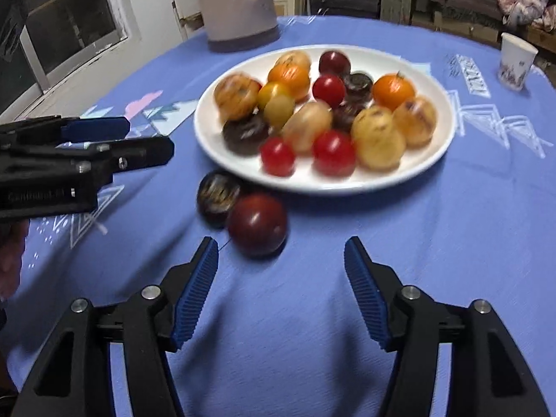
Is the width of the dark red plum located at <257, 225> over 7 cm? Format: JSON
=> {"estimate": false}
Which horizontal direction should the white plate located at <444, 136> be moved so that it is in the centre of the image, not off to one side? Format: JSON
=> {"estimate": "left"}
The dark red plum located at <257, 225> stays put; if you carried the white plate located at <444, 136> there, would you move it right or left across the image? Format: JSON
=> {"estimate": "left"}
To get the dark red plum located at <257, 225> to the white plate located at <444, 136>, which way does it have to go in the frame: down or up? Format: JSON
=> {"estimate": "up"}
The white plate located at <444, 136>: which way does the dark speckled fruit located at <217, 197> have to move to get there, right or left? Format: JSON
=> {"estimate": "right"}
